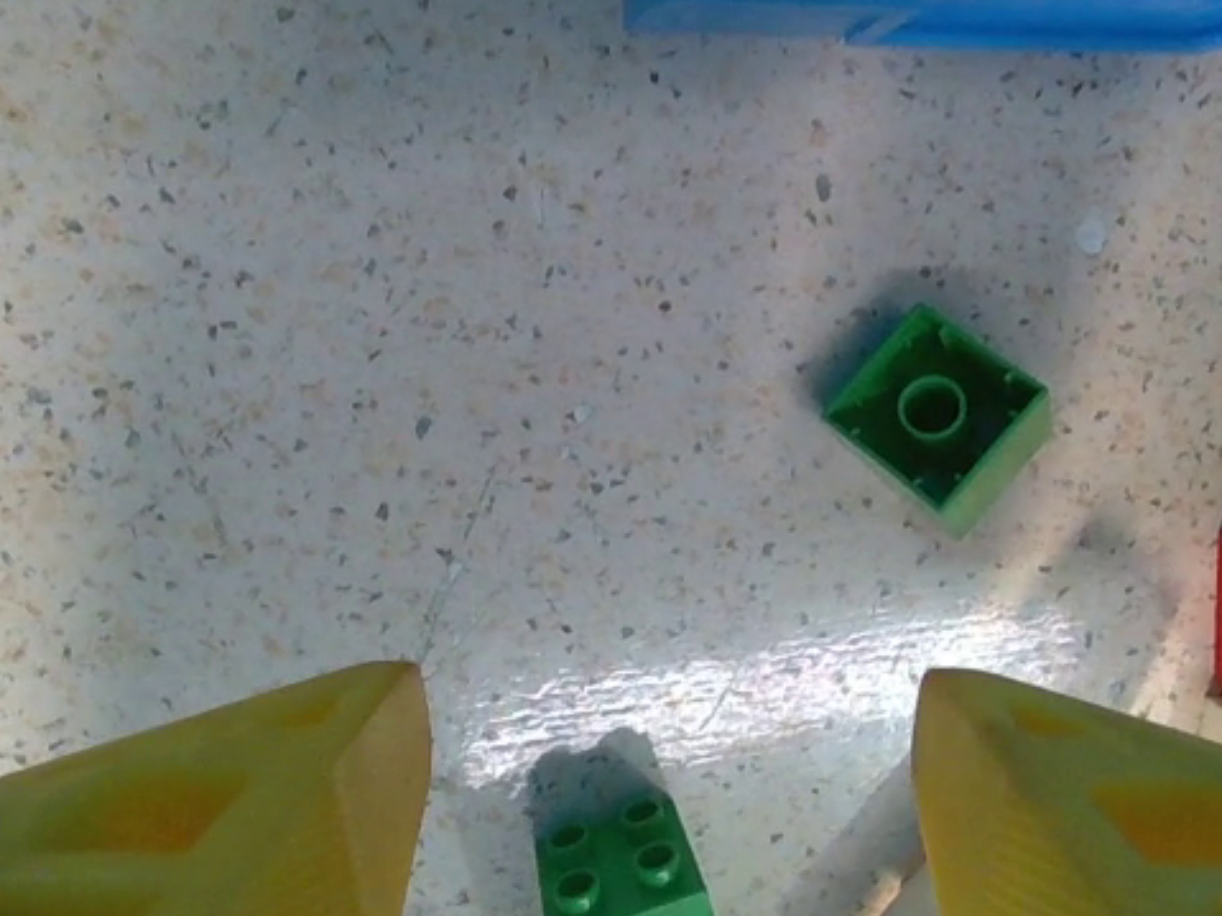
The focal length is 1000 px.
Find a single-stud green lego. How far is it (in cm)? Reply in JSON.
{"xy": [937, 409], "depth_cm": 20.0}
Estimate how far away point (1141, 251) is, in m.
0.222
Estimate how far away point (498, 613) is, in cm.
20.5
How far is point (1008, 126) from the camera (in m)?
0.212
